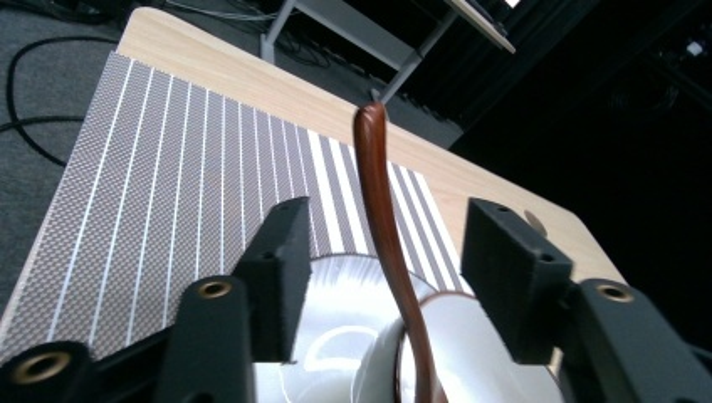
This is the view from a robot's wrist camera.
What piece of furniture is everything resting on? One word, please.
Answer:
Table
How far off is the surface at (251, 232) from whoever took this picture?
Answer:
22.1 cm.
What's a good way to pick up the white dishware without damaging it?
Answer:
Grip it gently by the rim
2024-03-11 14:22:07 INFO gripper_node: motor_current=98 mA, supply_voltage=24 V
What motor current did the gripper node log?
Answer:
98 mA
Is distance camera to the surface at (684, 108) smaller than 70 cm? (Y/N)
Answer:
N.
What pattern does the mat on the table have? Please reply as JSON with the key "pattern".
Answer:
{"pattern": "stripes"}
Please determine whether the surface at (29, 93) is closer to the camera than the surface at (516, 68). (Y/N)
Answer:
Y.
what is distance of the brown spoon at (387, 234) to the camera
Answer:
12.0 cm.
